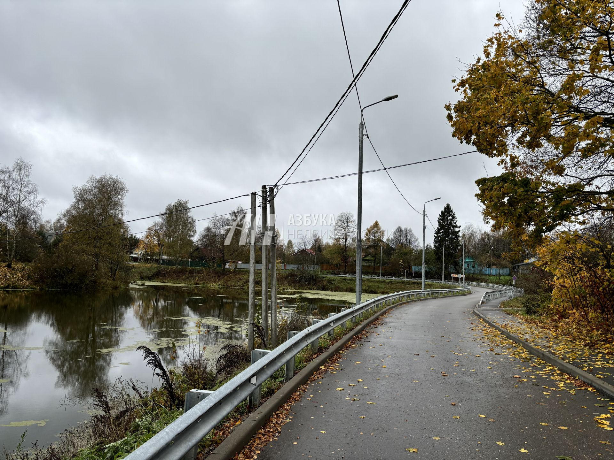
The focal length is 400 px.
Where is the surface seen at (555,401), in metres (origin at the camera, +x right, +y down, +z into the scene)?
(3.59, 2.48, 5.82)

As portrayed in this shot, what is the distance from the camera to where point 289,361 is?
21.5 ft

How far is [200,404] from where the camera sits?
11.6 ft

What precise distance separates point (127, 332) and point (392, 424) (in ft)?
56.7

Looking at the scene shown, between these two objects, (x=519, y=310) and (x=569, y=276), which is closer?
(x=569, y=276)

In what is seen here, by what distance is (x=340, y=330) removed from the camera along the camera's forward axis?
1196 centimetres

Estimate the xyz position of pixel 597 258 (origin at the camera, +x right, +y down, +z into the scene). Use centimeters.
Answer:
(895, 89, 1247)

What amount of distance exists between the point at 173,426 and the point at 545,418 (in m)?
4.58

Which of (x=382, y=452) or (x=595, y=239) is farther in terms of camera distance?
(x=595, y=239)

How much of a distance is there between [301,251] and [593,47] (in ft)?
220

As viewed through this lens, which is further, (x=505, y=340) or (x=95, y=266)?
(x=95, y=266)

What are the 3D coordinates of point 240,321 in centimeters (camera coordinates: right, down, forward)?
(-377, 523, 2300)

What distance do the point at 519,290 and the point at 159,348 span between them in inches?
1358

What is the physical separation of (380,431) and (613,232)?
12.2 metres

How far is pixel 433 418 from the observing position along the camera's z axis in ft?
16.5

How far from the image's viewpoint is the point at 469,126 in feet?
32.7

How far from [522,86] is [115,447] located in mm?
9976

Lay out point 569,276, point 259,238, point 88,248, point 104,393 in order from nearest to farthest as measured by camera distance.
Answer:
point 104,393
point 569,276
point 259,238
point 88,248

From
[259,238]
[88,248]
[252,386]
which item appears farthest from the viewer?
[88,248]

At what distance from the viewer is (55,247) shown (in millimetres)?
47406

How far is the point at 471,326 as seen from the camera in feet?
50.8

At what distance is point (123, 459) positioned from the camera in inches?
105

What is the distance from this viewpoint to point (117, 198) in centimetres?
5006
